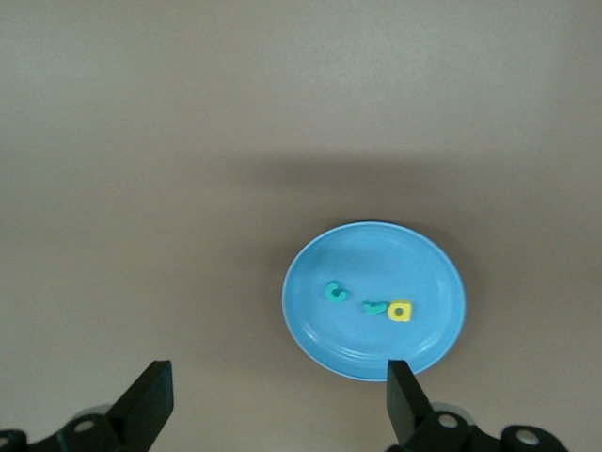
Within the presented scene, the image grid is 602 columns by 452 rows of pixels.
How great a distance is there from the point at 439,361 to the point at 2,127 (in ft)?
1.976

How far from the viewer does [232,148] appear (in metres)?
0.399

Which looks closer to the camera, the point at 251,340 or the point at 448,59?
the point at 448,59

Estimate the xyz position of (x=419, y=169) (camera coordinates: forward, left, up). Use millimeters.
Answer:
(373, -119, 63)

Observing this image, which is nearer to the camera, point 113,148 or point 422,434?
point 422,434

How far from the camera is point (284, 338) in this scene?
469 millimetres

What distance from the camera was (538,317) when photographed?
0.400 metres

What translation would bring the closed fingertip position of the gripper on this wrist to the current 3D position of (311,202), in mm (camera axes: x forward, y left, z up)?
(240, -19, 92)

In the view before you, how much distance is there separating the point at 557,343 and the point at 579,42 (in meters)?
0.307

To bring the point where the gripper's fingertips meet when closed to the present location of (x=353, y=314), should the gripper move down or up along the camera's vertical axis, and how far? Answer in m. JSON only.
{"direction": "down", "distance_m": 0.038}

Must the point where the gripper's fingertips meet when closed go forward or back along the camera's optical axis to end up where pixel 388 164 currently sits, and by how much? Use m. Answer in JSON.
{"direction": "forward", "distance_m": 0.212}

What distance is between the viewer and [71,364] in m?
0.552

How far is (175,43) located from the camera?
0.374 meters

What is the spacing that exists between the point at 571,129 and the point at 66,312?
653 millimetres

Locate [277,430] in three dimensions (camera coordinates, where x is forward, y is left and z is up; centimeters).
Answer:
(52.3, 3.7, -28.9)

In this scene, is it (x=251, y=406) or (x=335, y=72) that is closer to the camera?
(x=335, y=72)

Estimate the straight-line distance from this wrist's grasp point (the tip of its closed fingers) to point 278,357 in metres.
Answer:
0.334

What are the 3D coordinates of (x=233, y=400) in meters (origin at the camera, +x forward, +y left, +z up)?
(0.518, 0.100, -0.243)

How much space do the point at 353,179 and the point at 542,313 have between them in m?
0.255

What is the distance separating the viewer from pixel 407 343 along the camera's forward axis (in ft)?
1.413

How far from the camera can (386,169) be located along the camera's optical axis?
1.242 feet

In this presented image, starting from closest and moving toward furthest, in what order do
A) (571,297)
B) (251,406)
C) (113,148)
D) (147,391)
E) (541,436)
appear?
(541,436) < (147,391) < (571,297) < (113,148) < (251,406)

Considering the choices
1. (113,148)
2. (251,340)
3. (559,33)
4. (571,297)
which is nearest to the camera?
(559,33)

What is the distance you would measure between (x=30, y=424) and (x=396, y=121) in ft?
2.466

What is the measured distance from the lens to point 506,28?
1.054ft

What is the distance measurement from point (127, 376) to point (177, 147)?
0.357 metres

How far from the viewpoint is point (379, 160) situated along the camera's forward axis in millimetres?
377
